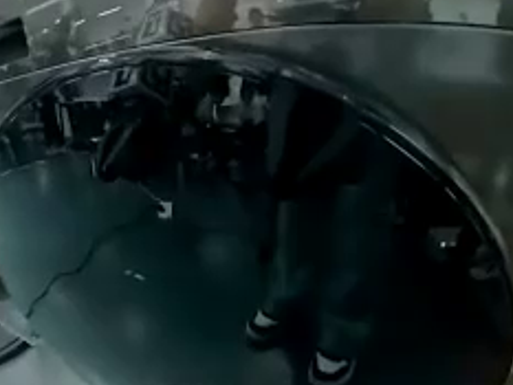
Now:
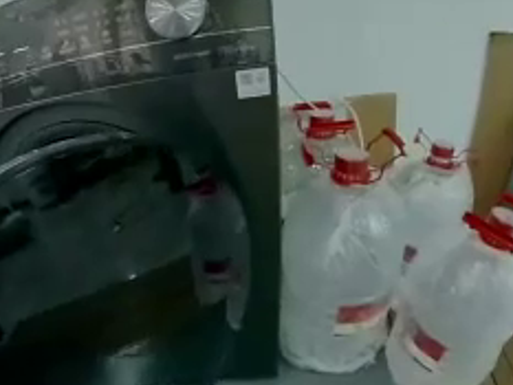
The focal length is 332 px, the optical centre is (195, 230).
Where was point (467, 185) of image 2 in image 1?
out of view
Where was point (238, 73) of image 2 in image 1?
out of view
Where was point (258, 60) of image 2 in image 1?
out of view
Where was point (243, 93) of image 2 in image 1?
out of view
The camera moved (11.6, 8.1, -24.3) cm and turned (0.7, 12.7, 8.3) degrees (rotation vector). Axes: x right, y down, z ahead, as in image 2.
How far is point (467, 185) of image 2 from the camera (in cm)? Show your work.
Match in image 1: out of view, so can't triangulate
Depth by eye ≈ 75.3 cm
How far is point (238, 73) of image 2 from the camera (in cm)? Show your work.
Match in image 1: out of view, so can't triangulate
Depth by eye ≈ 36.4 cm
